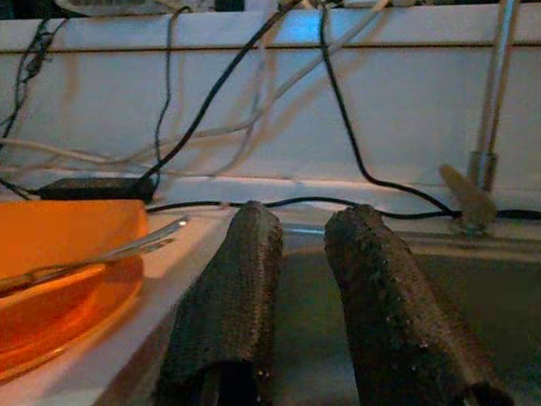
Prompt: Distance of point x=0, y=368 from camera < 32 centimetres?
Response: Yes

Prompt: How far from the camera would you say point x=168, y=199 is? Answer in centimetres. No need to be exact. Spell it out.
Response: Fifty-two centimetres

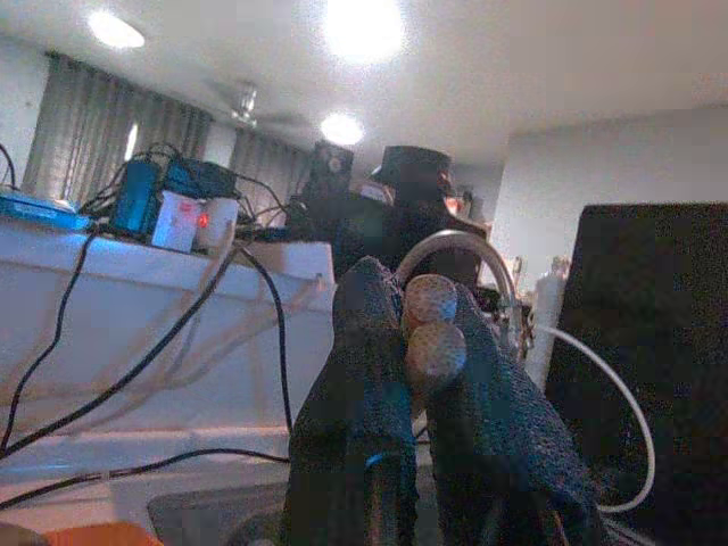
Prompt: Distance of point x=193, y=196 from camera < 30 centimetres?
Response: No

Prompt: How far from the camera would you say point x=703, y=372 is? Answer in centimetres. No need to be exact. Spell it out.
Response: Fifty-eight centimetres

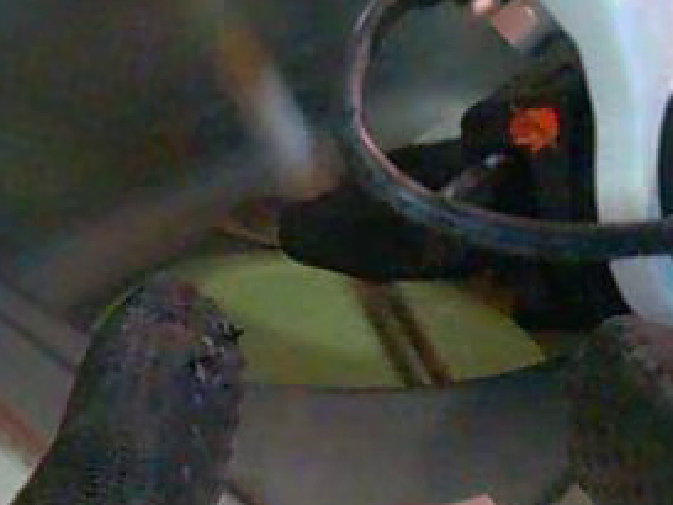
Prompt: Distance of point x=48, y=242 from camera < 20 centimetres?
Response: No

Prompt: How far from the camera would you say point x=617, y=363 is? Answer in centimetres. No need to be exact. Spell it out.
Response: Nine centimetres

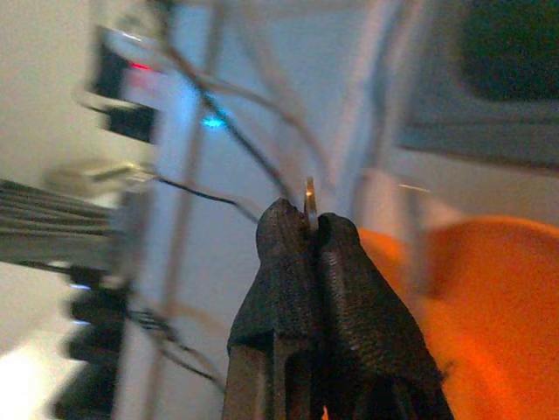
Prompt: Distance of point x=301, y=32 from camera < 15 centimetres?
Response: No

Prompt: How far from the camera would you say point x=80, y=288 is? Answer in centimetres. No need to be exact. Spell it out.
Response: Fifty centimetres

